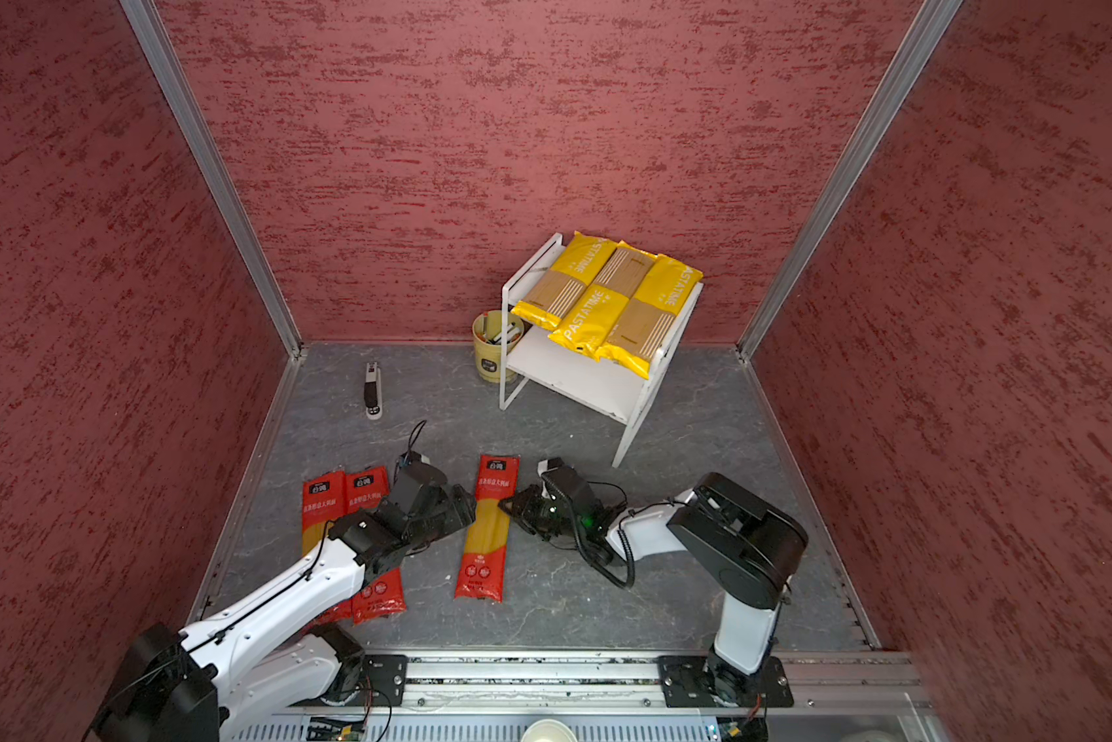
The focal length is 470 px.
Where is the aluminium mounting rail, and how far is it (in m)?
(476, 680), 0.767 m
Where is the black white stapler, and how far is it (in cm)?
(373, 374), 111.3 cm
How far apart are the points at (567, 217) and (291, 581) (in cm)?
82.0
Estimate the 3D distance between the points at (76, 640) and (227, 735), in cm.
32.2
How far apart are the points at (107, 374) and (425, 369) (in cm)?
63.1
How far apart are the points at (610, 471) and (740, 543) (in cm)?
50.6
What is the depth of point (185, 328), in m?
0.84
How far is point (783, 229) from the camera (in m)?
1.01
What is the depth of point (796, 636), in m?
0.81
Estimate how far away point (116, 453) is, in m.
0.69
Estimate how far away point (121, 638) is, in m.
0.70
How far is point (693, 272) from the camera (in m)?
0.87
